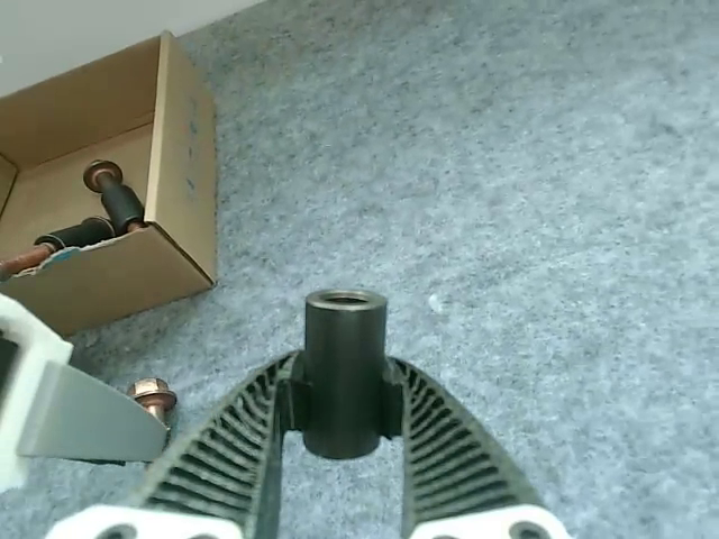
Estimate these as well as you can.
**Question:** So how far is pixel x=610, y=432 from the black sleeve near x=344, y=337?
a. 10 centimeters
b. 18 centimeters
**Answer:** a. 10 centimeters

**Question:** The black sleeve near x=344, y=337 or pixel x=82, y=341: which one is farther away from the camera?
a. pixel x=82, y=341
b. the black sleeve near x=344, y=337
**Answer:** a. pixel x=82, y=341

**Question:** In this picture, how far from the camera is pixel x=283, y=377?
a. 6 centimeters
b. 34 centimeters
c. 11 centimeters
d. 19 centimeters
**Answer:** c. 11 centimeters

